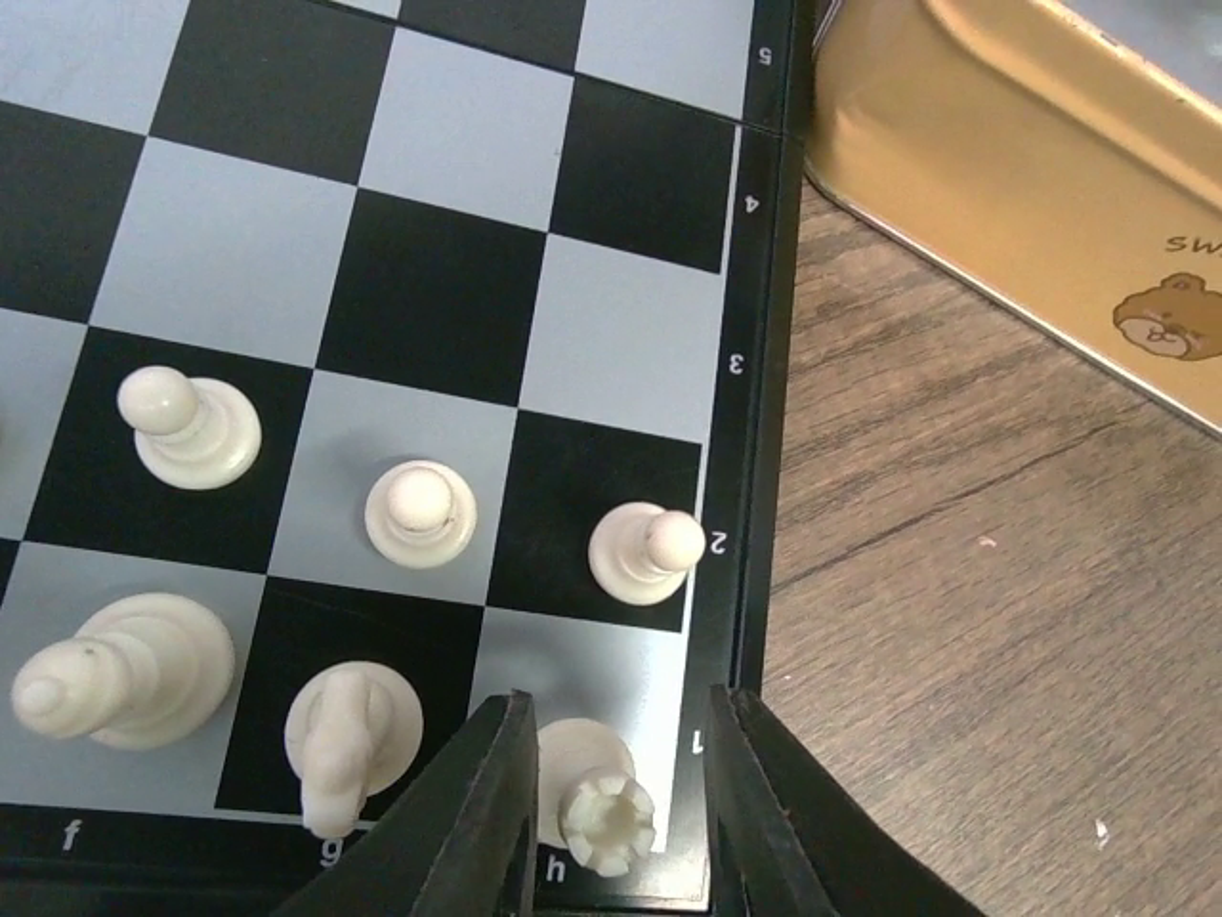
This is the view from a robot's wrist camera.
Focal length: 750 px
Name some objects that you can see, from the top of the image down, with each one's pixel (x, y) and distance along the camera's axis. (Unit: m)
- yellow metal tin: [1032, 153], 0.132 m
- black and white chessboard: [501, 293], 0.123 m
- white chess pawn: [193, 434], 0.096 m
- white chess pawn: [421, 514], 0.092 m
- white chess pawn: [640, 553], 0.110 m
- white chess pawn: [144, 671], 0.083 m
- white chess pawn: [356, 728], 0.083 m
- white chess pawn: [592, 805], 0.091 m

